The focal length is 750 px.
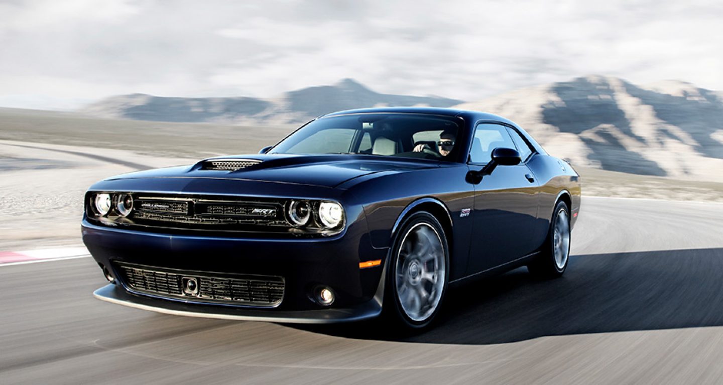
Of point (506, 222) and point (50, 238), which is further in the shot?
point (50, 238)

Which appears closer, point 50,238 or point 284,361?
point 284,361

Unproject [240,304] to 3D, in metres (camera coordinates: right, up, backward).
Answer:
(-0.62, -0.57, -3.82)

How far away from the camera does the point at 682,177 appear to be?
6675cm

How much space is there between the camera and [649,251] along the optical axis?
8398mm

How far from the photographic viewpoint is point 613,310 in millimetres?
5133

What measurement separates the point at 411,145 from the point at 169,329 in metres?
2.02

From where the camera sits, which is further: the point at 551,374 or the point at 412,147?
the point at 412,147

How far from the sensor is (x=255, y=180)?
3.87m

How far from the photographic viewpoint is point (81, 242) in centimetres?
844

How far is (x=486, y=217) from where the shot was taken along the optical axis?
16.2 ft

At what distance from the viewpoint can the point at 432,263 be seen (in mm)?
4461

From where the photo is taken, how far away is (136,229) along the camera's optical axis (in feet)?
13.1

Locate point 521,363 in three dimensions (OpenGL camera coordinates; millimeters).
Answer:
(817, -870, -3816)

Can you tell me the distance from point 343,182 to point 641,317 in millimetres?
2376

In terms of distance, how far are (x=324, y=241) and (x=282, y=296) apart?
0.38m

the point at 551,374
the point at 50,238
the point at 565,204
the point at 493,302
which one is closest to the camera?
the point at 551,374

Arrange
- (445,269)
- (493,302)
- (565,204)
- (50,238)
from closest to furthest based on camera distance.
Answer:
(445,269), (493,302), (565,204), (50,238)

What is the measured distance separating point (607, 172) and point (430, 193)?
1634 inches

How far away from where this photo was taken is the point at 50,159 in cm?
2911

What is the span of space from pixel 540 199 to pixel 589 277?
1031 millimetres

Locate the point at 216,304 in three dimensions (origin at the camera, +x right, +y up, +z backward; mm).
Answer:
(-740, -573, -3814)

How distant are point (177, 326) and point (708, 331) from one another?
3206mm
